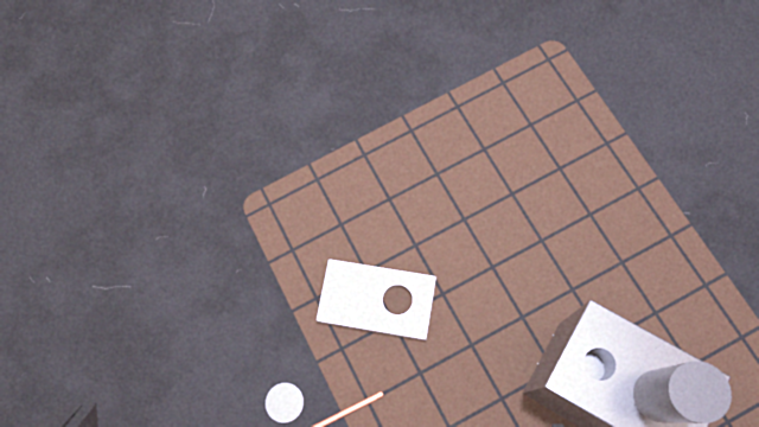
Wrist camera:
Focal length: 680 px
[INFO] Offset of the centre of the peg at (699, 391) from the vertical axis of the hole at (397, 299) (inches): 5.0 inches
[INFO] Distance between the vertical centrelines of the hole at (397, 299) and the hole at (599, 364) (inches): 3.9 inches
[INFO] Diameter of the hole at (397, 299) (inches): 0.7 inches
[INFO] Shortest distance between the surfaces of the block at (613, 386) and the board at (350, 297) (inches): 2.3 inches
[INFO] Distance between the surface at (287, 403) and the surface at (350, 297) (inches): 2.7 inches
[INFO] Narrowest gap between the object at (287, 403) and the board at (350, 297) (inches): 1.5 inches
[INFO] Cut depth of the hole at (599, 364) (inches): 0.8 inches
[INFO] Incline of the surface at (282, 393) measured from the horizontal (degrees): 0°
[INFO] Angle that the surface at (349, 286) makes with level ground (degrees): 0°
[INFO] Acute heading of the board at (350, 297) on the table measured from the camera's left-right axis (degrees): 10°
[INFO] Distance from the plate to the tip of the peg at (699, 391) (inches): 1.8 inches
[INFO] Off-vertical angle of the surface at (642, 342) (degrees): 90°
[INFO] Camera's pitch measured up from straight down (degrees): 17°
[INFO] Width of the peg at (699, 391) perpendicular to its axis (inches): 0.9 inches
